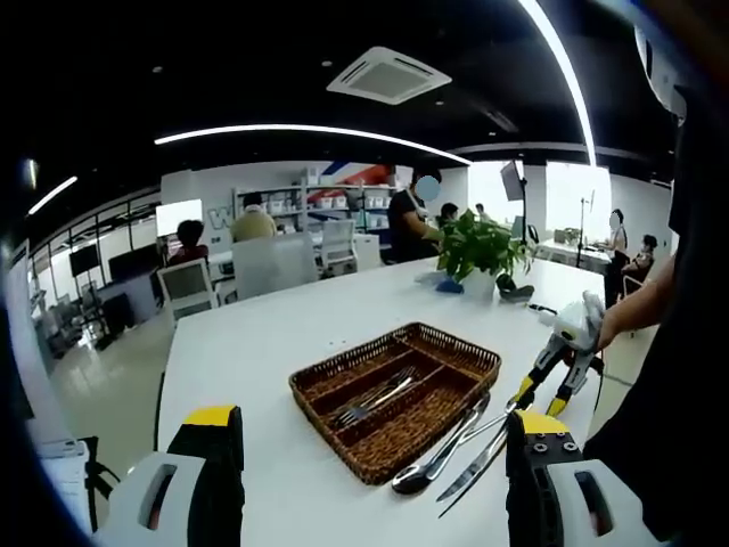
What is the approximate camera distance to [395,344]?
546mm

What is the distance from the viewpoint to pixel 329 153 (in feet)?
13.264

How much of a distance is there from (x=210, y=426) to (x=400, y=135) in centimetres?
469.7

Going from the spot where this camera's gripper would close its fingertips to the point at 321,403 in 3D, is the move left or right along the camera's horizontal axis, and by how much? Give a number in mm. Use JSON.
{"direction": "left", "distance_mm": 91}

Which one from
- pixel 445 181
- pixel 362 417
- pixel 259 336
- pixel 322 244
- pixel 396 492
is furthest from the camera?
pixel 445 181

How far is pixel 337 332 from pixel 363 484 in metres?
0.463

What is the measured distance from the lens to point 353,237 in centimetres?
286.7

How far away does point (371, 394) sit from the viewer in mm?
414

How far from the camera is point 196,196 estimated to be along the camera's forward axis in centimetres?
309.8

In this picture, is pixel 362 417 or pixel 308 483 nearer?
pixel 308 483

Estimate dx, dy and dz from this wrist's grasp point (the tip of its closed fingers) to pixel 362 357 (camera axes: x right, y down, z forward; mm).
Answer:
(-30, 87, 388)

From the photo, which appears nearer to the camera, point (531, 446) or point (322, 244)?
point (531, 446)

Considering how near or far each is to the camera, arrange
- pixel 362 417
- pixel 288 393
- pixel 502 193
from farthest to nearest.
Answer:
1. pixel 502 193
2. pixel 288 393
3. pixel 362 417

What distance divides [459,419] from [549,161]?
5.335m

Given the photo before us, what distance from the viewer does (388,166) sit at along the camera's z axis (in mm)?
5011

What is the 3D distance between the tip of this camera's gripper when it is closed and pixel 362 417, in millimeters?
243

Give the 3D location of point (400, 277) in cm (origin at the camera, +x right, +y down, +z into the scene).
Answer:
(11.2, -8.3, 119.3)

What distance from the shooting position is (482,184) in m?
4.664

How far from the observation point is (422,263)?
147.4cm

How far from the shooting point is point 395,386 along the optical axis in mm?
430

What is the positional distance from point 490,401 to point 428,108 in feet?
11.993

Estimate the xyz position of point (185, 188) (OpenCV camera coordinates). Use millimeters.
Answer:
(-3407, -1870, 2921)

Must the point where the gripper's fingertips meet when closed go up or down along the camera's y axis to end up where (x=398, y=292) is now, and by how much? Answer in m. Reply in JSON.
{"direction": "up", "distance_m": 0.059}

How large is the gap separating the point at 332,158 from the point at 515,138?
11.634 feet

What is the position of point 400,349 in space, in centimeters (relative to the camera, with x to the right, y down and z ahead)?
(5.1, 12.3, 53.1)

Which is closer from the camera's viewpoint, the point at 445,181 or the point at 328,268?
the point at 328,268

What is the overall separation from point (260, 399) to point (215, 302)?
154.4 cm
